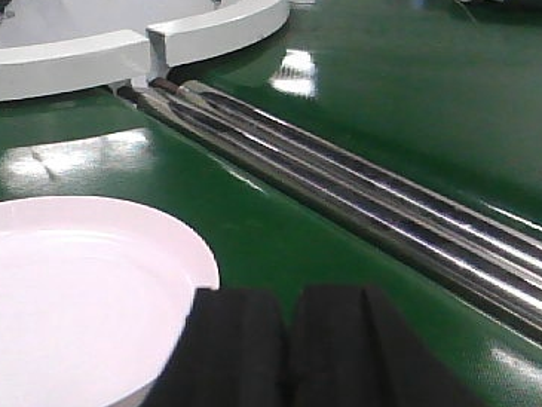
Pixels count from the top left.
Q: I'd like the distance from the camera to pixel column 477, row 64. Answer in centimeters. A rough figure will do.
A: 72 centimeters
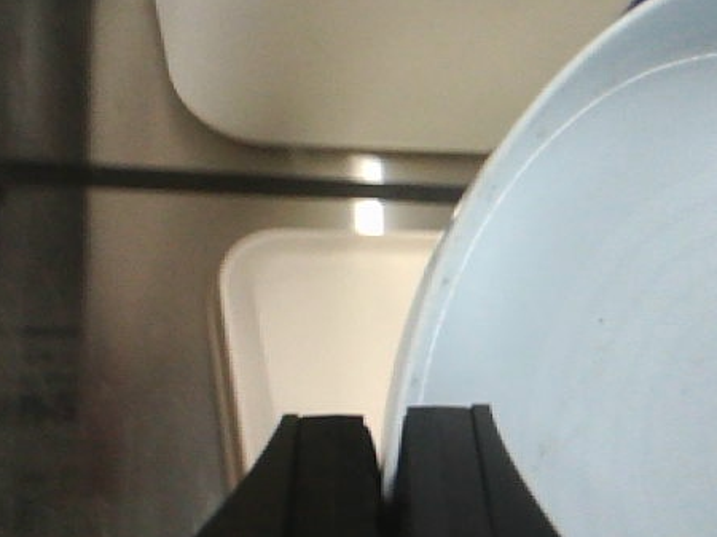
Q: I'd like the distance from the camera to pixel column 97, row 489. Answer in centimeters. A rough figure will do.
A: 30 centimeters
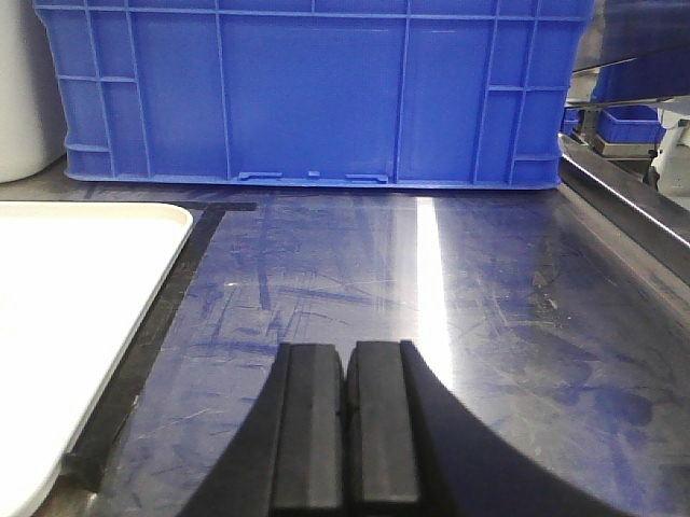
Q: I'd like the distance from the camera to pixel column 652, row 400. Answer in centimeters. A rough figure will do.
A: 23 centimeters
